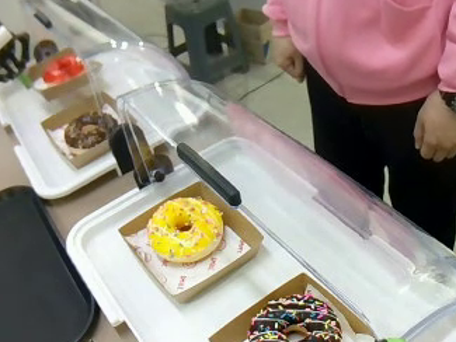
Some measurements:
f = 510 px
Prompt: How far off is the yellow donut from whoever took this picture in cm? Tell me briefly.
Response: 63.2 cm from the camera.

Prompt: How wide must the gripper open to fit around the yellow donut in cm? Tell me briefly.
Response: Close to 9.1 cm.

